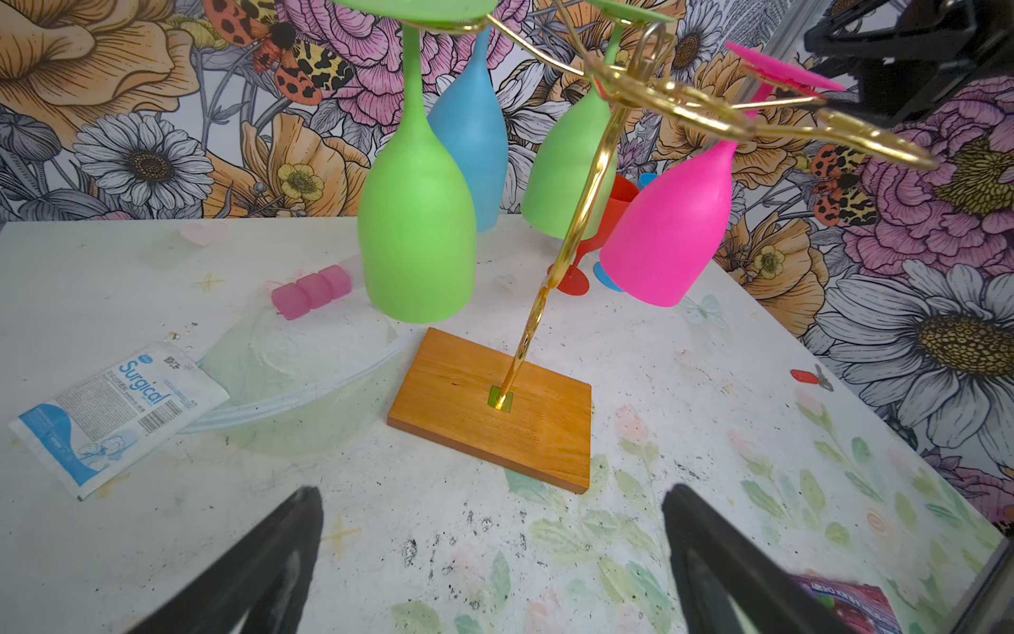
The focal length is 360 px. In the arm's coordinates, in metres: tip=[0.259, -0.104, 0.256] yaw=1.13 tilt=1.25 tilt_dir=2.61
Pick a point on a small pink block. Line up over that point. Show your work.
Small pink block: pixel (290, 300)
Spot straight below the gripper: (413, 616)
Error right in the picture: about -0.189 m
Error up in the picture: about 0.271 m
Picture right, in the arm's axes = (cos(yaw), sin(yaw)) = (cos(1.13), sin(1.13)) = (0.427, 0.904)
Picture up, in the arm's axes = (-sin(yaw), cos(yaw)) = (-0.904, 0.427)
Move = error right * picture right + error up * picture up = -0.189 * (0.427, 0.904) + 0.271 * (-0.904, 0.427) = (-0.326, -0.055) m
New position = tip + move = (0.259, -0.104) + (-0.326, -0.055) = (-0.067, -0.159) m
Distance to move = sqrt((-0.326)^2 + (-0.055)^2) = 0.331 m
Lined up before the move (within 0.02 m)? 0.331 >= 0.02, so no
